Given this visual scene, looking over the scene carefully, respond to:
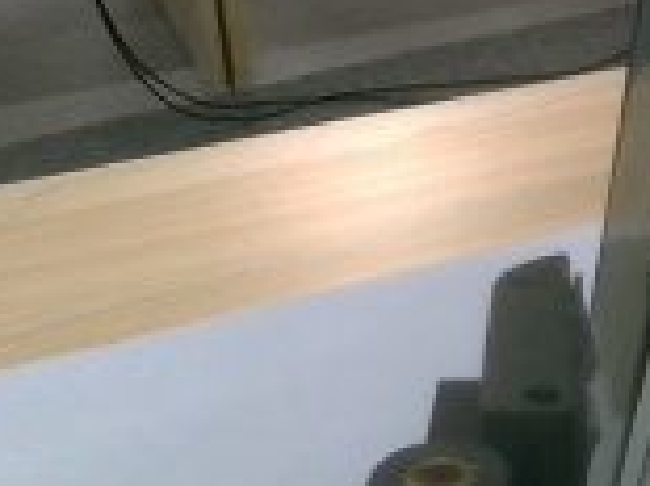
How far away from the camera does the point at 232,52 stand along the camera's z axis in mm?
1507

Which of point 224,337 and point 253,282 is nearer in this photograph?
point 224,337

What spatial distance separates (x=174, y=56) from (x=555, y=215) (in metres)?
1.404

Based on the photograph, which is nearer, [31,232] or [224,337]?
[224,337]

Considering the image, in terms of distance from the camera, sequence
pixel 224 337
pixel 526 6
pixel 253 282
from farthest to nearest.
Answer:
1. pixel 526 6
2. pixel 253 282
3. pixel 224 337

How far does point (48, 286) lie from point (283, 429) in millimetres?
105

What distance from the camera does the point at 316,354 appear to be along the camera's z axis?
233 mm

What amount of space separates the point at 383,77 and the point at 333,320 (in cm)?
138.5

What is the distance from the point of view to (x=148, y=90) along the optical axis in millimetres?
1564

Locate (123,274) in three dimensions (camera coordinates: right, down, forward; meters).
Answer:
(-0.058, 0.010, 0.293)

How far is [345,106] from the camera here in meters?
1.529

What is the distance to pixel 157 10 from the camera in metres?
1.740

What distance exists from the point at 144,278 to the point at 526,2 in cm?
162.1

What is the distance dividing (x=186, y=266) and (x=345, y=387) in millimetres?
88

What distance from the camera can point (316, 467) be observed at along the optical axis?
8.21 inches

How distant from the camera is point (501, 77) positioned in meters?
1.580

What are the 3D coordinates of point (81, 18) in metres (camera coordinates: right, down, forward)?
(-0.405, -0.387, 1.723)

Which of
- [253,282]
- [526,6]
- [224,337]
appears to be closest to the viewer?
[224,337]

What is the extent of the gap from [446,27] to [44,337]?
1.522 m

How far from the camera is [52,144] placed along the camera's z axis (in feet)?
4.851

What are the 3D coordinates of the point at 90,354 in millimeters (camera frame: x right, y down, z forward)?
(-55, 27, 238)

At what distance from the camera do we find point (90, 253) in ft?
0.982
